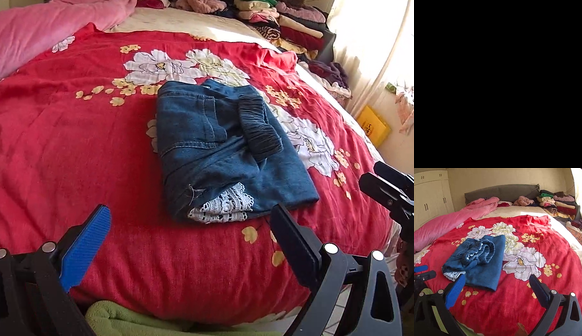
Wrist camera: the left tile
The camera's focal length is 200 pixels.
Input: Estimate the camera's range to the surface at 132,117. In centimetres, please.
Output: Roughly 24.6 centimetres
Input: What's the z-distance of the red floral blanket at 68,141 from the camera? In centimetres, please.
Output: Roughly 19.6 centimetres
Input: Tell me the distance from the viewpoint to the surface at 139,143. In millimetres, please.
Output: Roughly 224 millimetres
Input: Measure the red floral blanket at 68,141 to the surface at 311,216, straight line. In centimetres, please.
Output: Roughly 32.0 centimetres
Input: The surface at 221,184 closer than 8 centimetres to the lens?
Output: No
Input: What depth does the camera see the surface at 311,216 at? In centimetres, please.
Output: Roughly 22.2 centimetres
